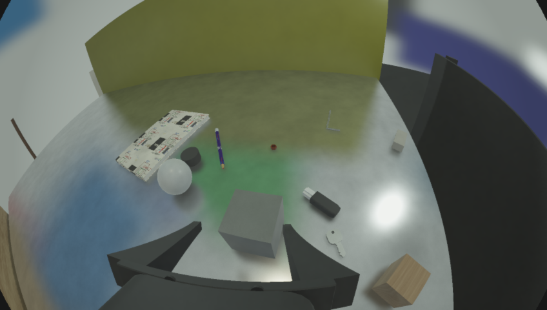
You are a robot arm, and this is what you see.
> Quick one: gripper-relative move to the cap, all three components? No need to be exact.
11 cm left / 6 cm up / 18 cm forward
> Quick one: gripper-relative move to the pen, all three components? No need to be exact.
7 cm left / 7 cm up / 20 cm forward
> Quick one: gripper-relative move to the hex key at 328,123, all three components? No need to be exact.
15 cm right / 13 cm up / 23 cm forward
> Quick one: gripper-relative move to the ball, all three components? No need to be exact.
11 cm left / 3 cm up / 10 cm forward
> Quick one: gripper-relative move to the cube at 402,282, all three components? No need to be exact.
15 cm right / 6 cm down / 3 cm back
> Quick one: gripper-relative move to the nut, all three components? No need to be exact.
3 cm right / 7 cm up / 20 cm forward
